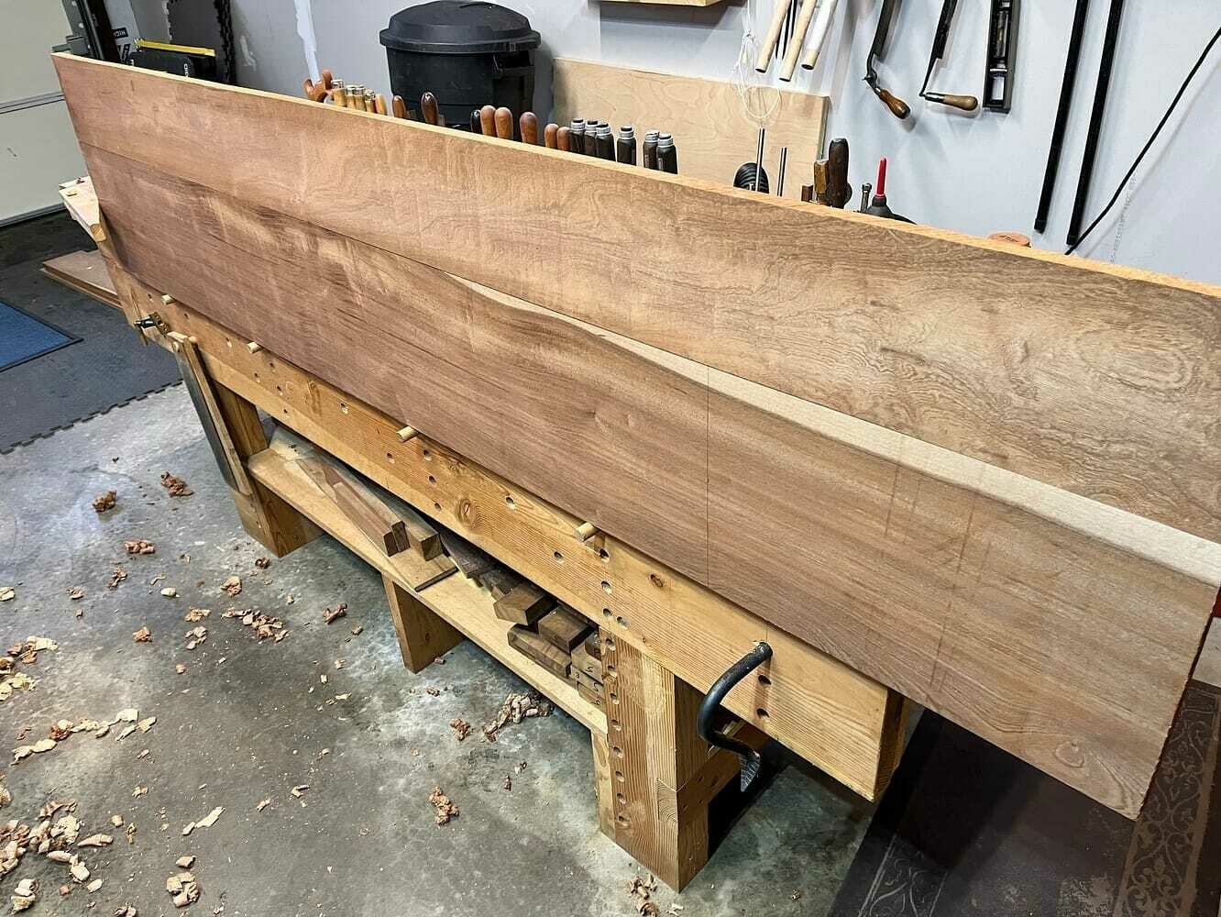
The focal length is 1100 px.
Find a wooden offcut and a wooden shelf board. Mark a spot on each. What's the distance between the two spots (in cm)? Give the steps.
Wooden offcut: at (696, 118), depth: about 261.1 cm
Wooden shelf board: at (398, 567), depth: about 226.3 cm
Difference across the image: about 121.5 cm
Depth difference = 261.1 - 226.3 = 34.8 cm
Distance = sqrt(difference across the image^2 + depth difference^2) = sqrt(121.5^2 + 34.8^2) = 126.4 cm
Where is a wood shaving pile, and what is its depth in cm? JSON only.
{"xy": [517, 712], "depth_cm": 234.5}
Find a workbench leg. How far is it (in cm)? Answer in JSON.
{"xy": [655, 763], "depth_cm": 183.6}
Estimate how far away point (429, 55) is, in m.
2.619
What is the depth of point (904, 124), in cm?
232.1
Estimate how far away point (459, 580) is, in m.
2.246
